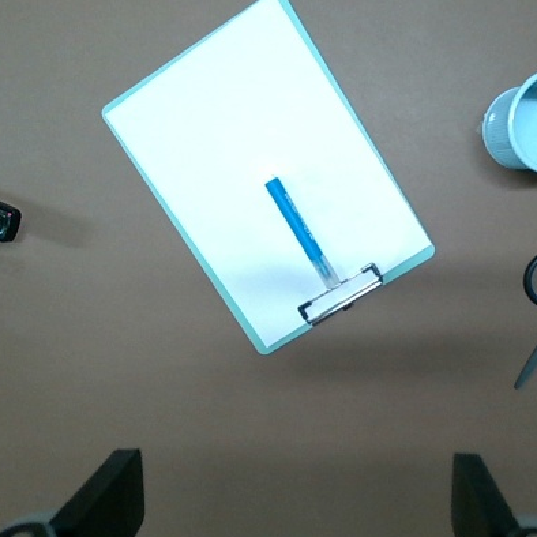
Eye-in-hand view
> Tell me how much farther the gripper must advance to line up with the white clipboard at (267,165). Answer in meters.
0.398 meters
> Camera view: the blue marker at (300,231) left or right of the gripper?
left
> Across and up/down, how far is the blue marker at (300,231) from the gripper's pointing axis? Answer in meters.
left by 0.023 meters; up by 0.060 meters
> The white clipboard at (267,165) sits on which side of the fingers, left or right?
left
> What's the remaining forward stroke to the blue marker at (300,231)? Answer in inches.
15.0 inches
